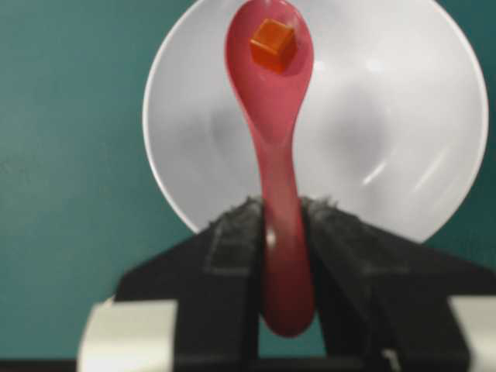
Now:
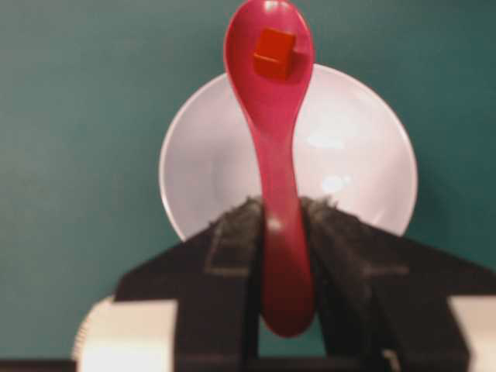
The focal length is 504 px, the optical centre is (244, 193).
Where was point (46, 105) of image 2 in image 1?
[14, 69]
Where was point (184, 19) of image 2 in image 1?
out of view
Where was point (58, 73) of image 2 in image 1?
[22, 28]
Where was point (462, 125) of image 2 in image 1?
out of view
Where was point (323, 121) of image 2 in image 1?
[351, 37]
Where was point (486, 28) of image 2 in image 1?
out of view
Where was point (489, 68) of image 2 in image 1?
out of view
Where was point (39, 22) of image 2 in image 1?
out of view
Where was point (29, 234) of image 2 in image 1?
[15, 227]
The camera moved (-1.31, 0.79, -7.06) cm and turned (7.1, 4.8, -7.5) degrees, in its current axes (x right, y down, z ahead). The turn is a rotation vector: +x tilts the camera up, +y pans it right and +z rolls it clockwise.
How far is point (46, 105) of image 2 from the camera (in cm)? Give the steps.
Match in image 1: (14, 69)
Lens distortion: small
Corrected for the turn = (14, 69) rotated by (-7.1, -4.8, 7.5) degrees = (-17, 98)
Parallax in x = -17 - 46 = -63 px
Pixels from centre = -17 - 244 = -261 px
Depth = (focal length * move right - pixels from centre * move ahead) / parallax = (504 * (-1.31) - (-261) * (-7.06)) / (-63) = (-660.24 - 1842.66) / (-63) = -2502.9 / (-63) = 39.7 cm
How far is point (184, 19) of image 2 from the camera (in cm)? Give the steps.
Match in image 1: out of view, so can't triangulate
Estimated depth ≈ 42.6 cm
